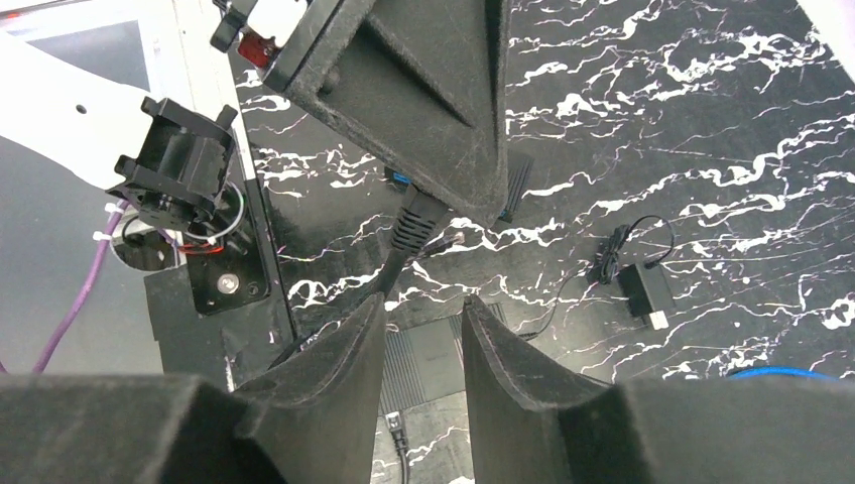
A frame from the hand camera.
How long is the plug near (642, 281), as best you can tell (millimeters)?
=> Roughly 67 millimeters.
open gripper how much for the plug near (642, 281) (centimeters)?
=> My estimate is 4.0 centimeters.
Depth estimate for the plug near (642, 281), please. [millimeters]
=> Estimated at 407 millimeters.
